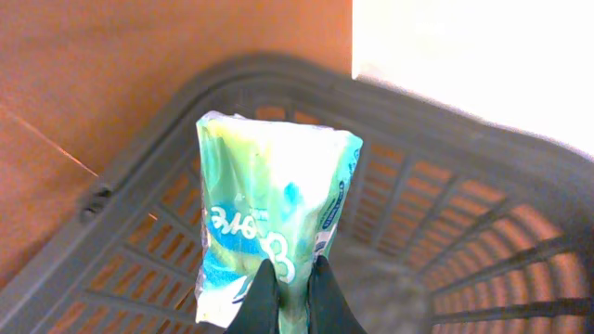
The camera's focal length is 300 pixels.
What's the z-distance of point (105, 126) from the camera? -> 24.5 cm.
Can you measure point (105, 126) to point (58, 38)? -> 7.0 cm.
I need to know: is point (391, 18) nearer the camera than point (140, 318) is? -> No.
